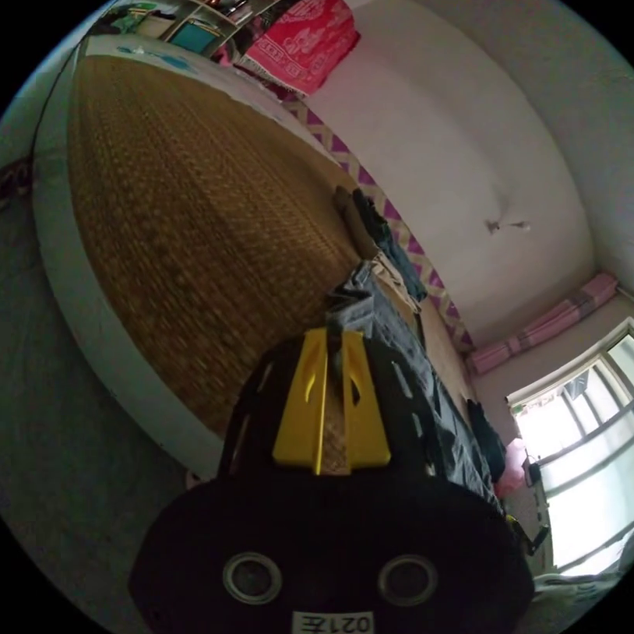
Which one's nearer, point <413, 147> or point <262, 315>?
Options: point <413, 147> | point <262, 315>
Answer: point <262, 315>
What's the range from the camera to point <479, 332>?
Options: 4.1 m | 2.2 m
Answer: 2.2 m
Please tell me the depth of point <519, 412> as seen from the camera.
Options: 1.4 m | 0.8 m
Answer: 1.4 m
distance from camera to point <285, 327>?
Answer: 0.2 m
